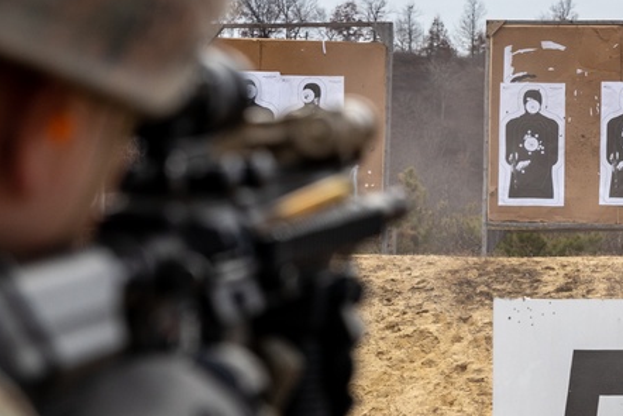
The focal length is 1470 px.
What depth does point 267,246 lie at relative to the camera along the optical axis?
56.4 inches

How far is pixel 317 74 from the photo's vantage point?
53.0 ft

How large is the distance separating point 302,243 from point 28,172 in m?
0.58

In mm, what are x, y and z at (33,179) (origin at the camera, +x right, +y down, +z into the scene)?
(-180, -18, 960)

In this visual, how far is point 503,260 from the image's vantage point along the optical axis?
14.0 metres

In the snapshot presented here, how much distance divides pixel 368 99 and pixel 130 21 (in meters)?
15.3

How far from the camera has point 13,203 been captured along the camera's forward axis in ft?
3.17

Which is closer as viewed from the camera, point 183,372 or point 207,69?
point 183,372

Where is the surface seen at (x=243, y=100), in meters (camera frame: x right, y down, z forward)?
(-0.07, -0.11, 1.55)

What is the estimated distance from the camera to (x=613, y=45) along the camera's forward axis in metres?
15.3

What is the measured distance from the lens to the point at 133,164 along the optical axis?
1.41 metres

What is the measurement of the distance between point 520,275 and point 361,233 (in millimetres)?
12173

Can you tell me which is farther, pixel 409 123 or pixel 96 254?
pixel 409 123

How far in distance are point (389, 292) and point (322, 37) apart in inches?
154

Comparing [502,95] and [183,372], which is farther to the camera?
[502,95]

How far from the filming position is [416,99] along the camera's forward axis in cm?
4408

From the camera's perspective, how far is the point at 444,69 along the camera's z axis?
145 feet

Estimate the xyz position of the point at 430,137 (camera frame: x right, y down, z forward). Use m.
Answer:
(3.46, -2.04, 42.52)

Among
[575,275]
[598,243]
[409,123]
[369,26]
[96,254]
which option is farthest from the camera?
[409,123]

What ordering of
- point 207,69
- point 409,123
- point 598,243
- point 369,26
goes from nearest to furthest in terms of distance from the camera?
point 207,69 → point 369,26 → point 598,243 → point 409,123

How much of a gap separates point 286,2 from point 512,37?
74.6 ft

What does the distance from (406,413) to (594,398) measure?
7.22 meters

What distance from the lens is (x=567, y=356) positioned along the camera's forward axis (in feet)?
17.6
